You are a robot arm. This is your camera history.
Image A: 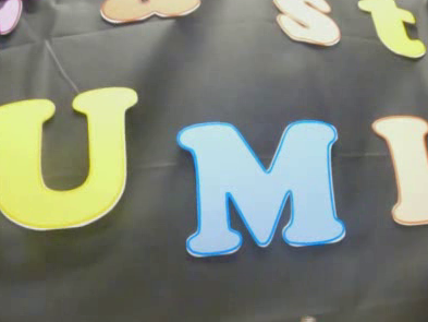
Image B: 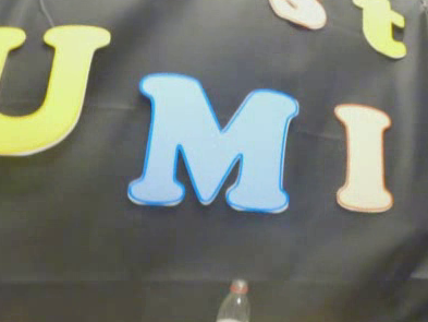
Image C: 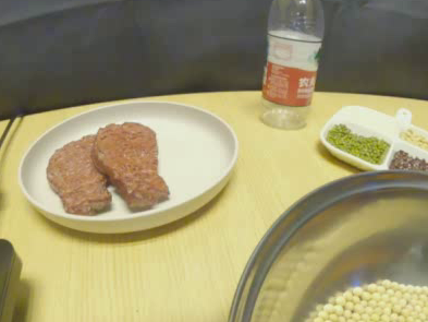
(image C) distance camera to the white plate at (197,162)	14 inches
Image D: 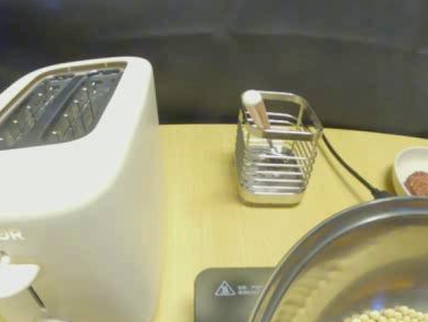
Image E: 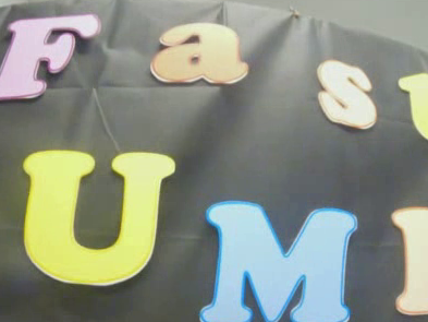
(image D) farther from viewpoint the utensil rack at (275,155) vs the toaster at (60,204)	the utensil rack
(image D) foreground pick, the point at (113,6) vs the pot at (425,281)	the pot at (425,281)
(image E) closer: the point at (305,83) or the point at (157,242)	the point at (157,242)
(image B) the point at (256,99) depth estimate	31 inches
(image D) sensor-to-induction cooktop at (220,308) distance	8 inches
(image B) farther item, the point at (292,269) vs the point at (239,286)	the point at (292,269)
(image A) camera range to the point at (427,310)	29 inches
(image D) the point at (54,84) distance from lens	11 inches
